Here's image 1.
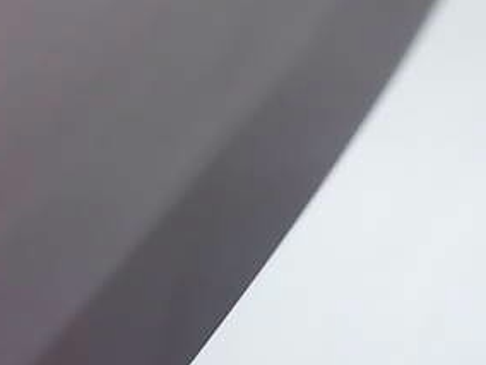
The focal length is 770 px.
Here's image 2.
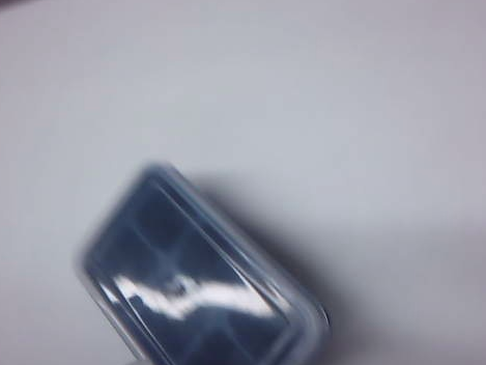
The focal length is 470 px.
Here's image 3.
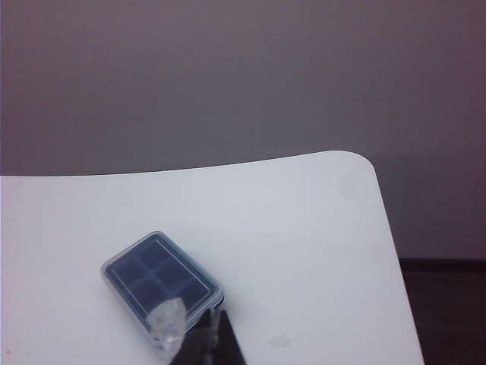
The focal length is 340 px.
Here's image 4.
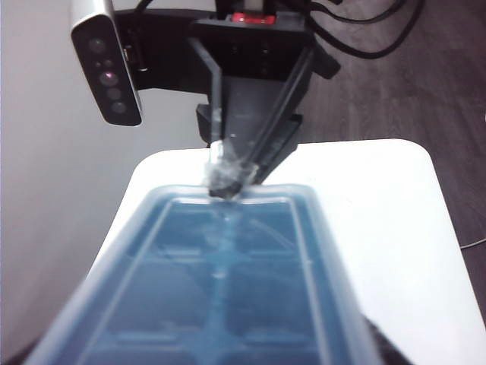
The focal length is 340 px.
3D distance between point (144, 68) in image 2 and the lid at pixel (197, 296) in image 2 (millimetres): 151
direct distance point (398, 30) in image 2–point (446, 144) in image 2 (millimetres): 58
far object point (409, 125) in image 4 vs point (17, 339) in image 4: point (409, 125) in image 4
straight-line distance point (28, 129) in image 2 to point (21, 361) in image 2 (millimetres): 148
